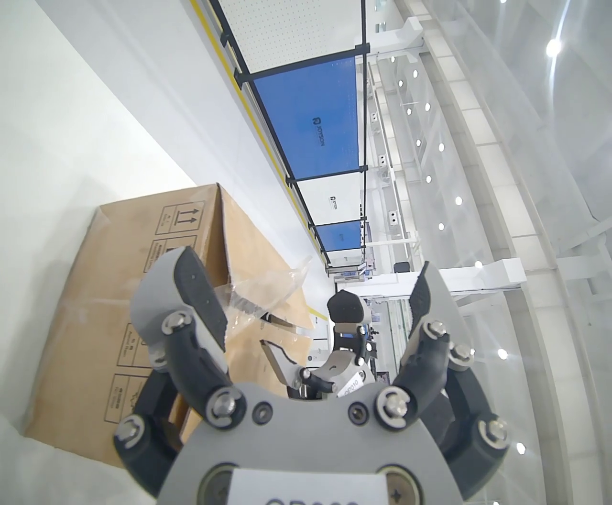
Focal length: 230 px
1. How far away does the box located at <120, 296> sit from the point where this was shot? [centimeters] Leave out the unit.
19.4
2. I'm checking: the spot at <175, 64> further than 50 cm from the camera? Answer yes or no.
Yes
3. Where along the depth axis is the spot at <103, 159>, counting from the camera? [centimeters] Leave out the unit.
26.8
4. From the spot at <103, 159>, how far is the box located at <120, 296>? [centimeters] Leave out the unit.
19.2
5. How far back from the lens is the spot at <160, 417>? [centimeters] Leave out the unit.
7.0
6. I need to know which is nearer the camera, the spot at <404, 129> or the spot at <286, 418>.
spot at <286, 418>
